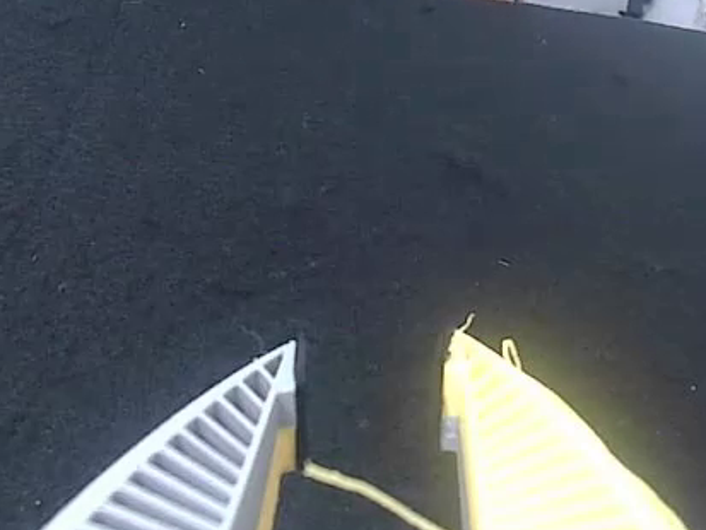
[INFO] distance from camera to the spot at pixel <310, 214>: 286 mm
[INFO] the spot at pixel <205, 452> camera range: 97 mm
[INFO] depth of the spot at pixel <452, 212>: 297 mm
